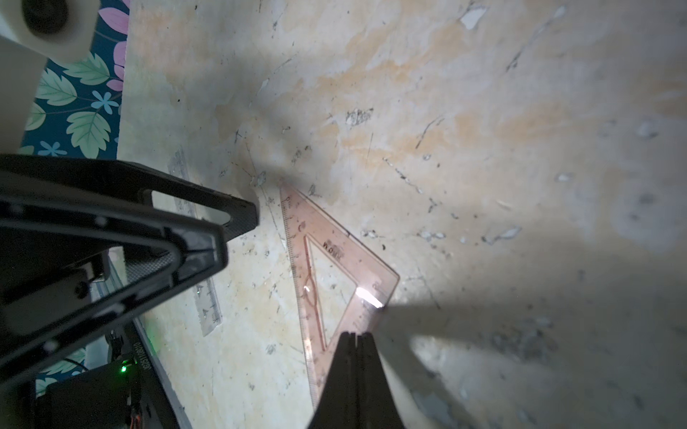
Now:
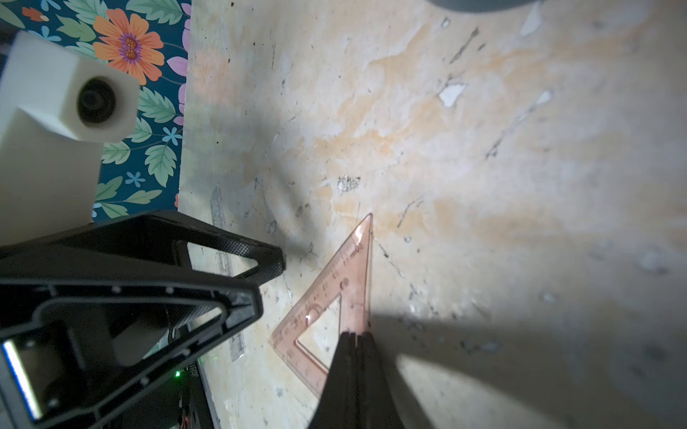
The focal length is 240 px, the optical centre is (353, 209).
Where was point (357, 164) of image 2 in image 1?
[369, 96]
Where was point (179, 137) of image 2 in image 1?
[115, 105]
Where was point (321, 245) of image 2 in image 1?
[325, 184]
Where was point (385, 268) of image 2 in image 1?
[402, 190]
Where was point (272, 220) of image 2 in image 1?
[259, 172]
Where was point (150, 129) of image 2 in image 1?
[74, 91]
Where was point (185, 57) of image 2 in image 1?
[125, 11]
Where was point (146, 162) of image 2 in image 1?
[68, 131]
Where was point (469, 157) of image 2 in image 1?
[490, 71]
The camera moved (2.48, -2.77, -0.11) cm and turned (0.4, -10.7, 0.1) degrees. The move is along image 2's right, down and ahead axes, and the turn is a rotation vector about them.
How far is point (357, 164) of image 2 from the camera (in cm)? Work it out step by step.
Match in image 1: (369, 96)
Lens distortion: small, but non-square pixels can throw off triangulation
Estimated depth: about 10.3 cm
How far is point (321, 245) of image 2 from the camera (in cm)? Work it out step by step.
Match in image 1: (325, 184)
Lens distortion: small
Corrected for the turn = (325, 184) rotated by (-0.4, 10.7, -0.1) degrees = (370, 186)
Disparity in y = 186 - 245 = -59 px
Pixels from centre = 186 - 209 = -23 px
Depth = (focal length * move down - pixels from centre * move ahead) / disparity = (240 * (-2.77) - (-23) * (-0.11)) / (-59) = (-664.8 - 2.53) / (-59) = -667.33 / (-59) = 11.3 cm
